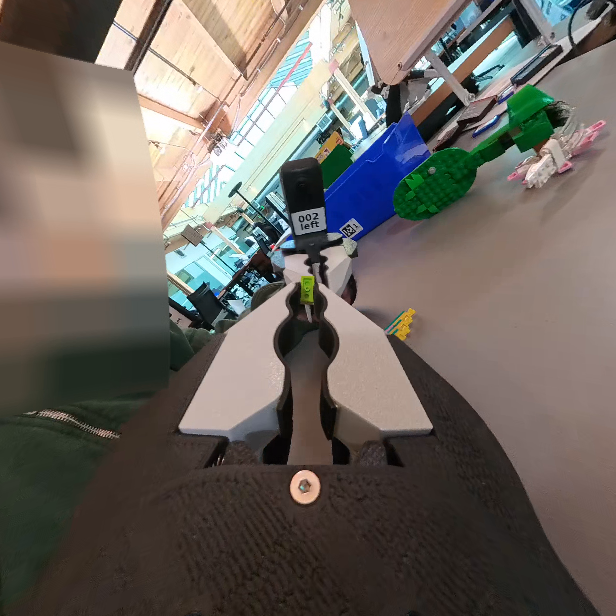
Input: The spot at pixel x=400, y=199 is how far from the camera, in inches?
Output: 13.1 in.
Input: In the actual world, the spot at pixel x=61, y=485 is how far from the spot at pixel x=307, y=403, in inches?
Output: 7.8 in.
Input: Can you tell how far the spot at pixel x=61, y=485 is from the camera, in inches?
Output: 7.6 in.
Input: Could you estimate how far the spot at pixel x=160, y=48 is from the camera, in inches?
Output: 134.7 in.
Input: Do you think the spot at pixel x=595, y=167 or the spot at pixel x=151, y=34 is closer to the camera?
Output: The spot at pixel x=595, y=167.
